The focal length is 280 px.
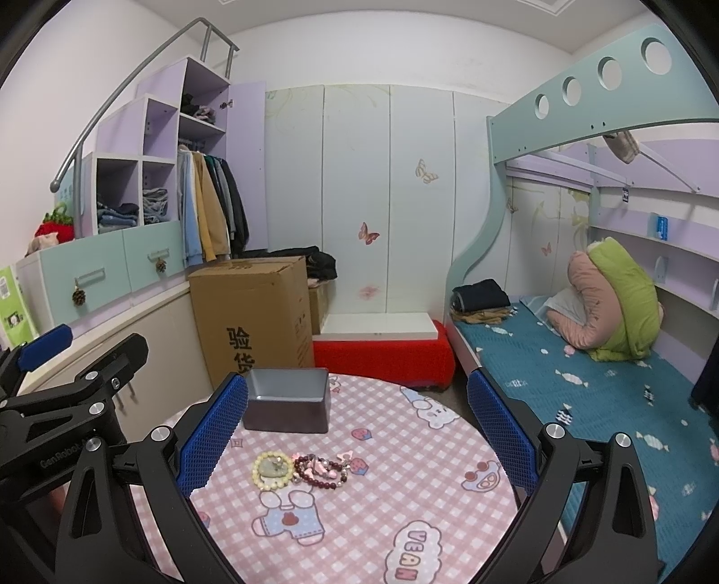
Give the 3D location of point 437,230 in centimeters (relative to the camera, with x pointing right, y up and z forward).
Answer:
(50.8, 42.0, 161.5)

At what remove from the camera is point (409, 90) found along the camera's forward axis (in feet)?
4.418

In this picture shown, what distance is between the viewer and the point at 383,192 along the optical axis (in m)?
1.567

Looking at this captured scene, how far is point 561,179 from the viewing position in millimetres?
1384

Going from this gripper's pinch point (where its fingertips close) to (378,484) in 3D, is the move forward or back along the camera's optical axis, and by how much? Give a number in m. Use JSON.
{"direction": "forward", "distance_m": 0.179}

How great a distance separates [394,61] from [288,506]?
2082 millimetres

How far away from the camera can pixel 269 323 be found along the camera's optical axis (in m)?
1.049

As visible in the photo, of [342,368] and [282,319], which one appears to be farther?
[342,368]

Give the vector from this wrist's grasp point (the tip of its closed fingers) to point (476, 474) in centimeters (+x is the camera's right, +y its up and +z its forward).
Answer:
(16.8, -20.7, 17.1)

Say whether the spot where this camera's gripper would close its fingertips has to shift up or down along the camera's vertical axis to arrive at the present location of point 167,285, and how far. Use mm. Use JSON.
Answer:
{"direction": "up", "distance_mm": 96}

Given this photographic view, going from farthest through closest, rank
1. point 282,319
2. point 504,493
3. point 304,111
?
point 304,111, point 282,319, point 504,493

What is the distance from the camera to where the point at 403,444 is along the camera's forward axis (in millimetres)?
377

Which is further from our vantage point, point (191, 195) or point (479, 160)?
point (479, 160)

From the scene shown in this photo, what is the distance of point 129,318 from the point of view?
70.7 centimetres

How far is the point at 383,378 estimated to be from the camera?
59.85 inches

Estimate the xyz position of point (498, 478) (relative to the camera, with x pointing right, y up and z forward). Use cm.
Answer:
(20.0, -24.8, 28.6)

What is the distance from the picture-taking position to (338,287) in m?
1.766

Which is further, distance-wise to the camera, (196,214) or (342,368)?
(342,368)

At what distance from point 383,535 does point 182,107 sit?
1796 millimetres

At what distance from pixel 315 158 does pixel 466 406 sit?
1.704 m

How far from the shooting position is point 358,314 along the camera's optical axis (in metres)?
1.779

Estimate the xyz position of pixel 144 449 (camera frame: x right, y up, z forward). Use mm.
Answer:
(-60, -43, 54)

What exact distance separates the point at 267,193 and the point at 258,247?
347 mm

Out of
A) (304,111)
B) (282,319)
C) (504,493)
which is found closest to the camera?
(504,493)

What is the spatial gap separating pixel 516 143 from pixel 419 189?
0.654 meters

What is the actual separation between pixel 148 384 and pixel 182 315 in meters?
0.344

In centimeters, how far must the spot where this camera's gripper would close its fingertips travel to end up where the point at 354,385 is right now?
42.8
